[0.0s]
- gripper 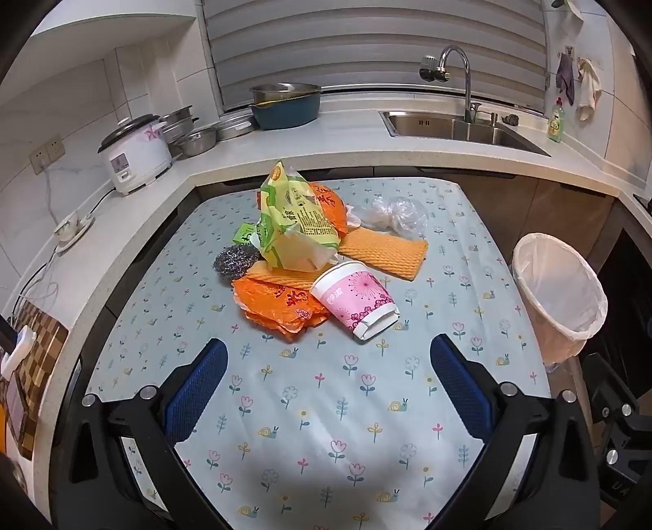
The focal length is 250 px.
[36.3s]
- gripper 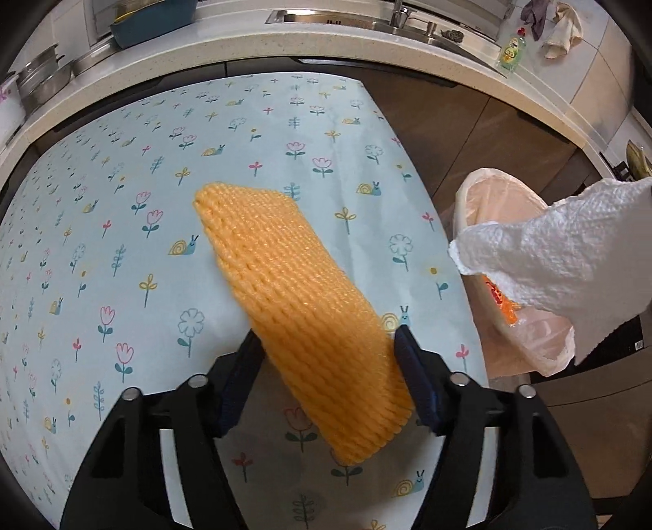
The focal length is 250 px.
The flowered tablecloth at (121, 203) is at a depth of 0.15 metres.
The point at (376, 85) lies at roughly 0.34 metres from the camera.
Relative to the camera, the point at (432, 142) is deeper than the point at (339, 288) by 0.36 metres.
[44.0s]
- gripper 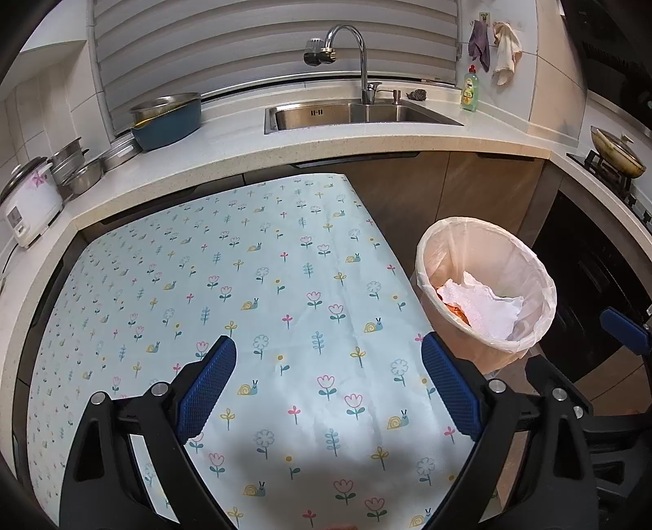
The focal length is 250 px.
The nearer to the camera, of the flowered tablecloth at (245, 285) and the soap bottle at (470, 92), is the flowered tablecloth.
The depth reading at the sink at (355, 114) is 0.85 metres.
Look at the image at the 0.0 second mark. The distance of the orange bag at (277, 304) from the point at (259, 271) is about 0.07 metres.
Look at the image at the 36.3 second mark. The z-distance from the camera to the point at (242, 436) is 0.10 metres.
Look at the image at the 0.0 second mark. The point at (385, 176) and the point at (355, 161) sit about 0.09 metres from each other.
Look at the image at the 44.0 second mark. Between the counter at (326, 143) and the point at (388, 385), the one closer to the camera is the point at (388, 385).
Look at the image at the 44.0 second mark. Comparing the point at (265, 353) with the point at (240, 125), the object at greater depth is the point at (240, 125).
